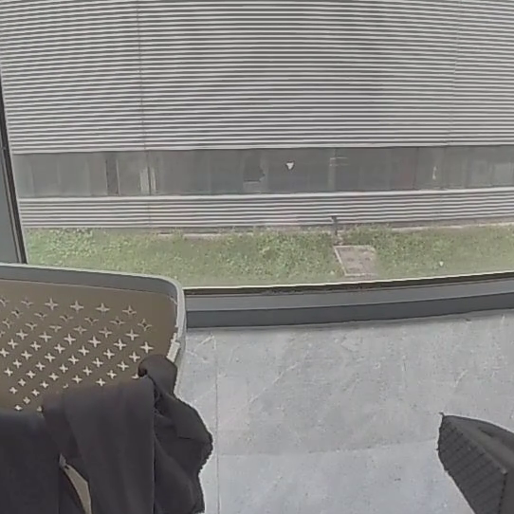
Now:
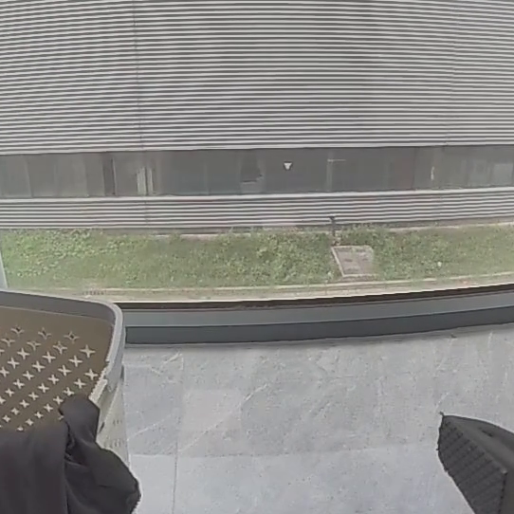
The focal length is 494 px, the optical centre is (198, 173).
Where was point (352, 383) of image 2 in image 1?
[376, 362]
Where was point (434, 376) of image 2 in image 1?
[453, 355]
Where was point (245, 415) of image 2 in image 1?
[278, 392]
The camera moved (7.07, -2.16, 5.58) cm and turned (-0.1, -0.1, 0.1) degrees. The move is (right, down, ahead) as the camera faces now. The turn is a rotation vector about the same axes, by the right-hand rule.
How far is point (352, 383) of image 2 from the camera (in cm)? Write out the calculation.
Same point in image 1: (376, 362)
Lens distortion: too large to triangulate
Depth by eye ≈ 90.8 cm
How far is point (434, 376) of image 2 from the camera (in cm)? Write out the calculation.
Same point in image 1: (453, 355)
Lens distortion: too large to triangulate
Depth by eye ≈ 90.2 cm
